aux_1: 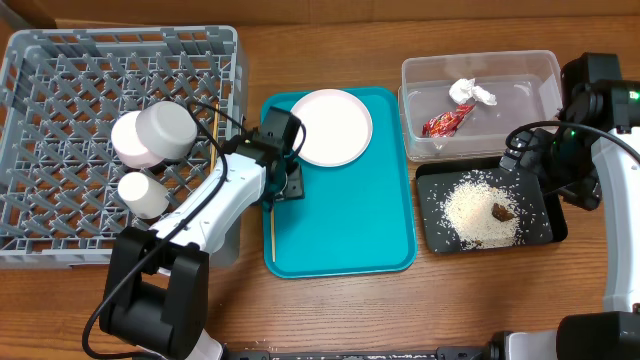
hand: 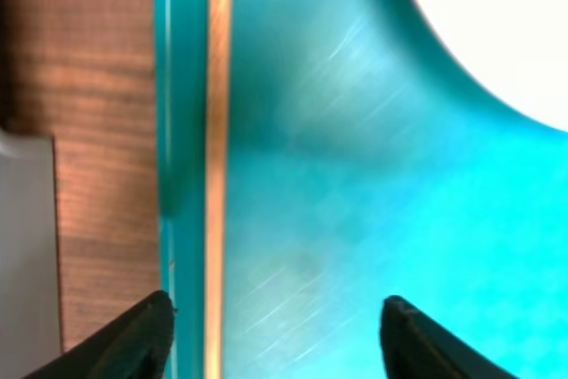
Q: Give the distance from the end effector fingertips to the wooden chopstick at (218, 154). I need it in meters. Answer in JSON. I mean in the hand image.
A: {"answer_m": 0.06}
